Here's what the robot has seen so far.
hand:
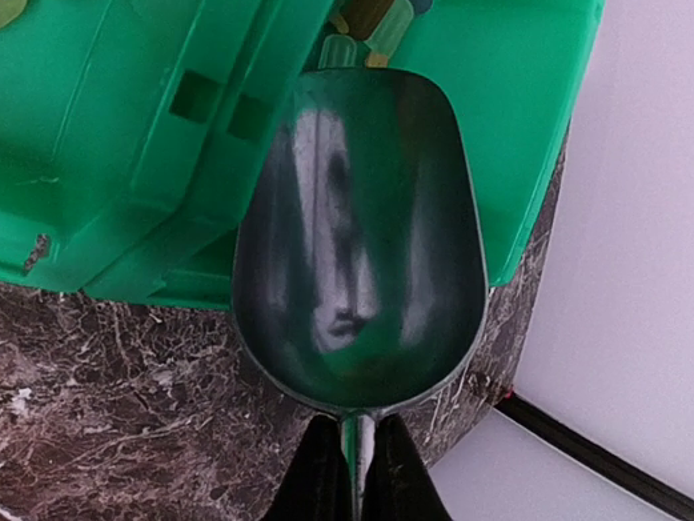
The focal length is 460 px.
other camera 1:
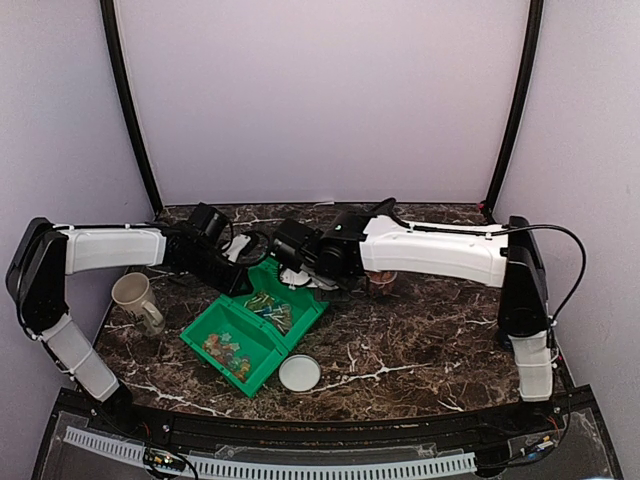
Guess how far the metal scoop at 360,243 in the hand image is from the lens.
Approx. 100 mm.
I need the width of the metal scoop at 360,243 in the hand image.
Approx. 55 mm.
